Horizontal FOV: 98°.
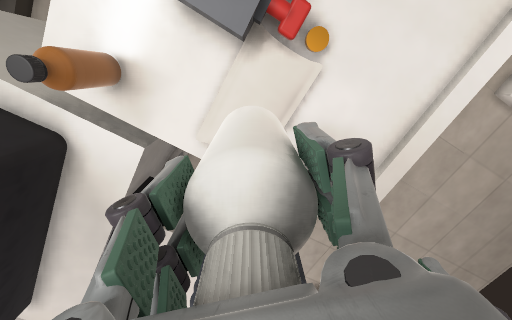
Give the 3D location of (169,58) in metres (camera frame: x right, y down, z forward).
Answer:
(-0.143, -0.168, 0.368)

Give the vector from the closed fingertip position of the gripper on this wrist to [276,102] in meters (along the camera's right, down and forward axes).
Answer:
(0.038, -0.114, 0.250)

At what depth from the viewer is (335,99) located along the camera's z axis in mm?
396

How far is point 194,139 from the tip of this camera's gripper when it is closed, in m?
0.318

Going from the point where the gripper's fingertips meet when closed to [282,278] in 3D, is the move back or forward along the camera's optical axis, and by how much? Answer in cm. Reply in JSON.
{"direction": "back", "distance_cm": 6.9}

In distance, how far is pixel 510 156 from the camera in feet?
4.497

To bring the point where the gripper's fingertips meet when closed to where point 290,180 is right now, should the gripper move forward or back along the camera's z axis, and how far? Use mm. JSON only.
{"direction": "back", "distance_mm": 36}

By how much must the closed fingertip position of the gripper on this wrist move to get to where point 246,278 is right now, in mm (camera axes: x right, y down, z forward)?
(1, 13, -72)

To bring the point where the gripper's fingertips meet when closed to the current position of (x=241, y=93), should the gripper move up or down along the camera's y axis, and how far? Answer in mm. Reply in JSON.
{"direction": "up", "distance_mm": 128}

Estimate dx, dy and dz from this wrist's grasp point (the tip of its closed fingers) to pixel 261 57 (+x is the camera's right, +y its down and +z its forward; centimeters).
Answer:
(1.2, -17.9, 22.6)

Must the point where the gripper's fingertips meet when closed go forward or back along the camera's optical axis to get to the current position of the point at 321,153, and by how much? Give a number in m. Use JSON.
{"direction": "back", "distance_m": 0.040}

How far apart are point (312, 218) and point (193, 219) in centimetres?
5.2

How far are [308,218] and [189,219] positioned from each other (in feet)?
0.169

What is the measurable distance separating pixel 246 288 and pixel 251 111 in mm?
146

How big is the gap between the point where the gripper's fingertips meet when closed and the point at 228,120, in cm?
6.8

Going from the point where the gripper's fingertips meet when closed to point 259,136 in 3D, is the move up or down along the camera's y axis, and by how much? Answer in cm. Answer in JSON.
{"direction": "up", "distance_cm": 2.8}

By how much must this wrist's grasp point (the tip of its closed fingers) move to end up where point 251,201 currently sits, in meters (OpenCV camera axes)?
(0.001, -0.001, -0.046)

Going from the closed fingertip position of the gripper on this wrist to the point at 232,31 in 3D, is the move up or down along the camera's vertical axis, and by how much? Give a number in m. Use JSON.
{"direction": "up", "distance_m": 0.197}

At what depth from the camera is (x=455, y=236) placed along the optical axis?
159.5 centimetres

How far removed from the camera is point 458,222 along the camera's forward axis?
1.550 metres
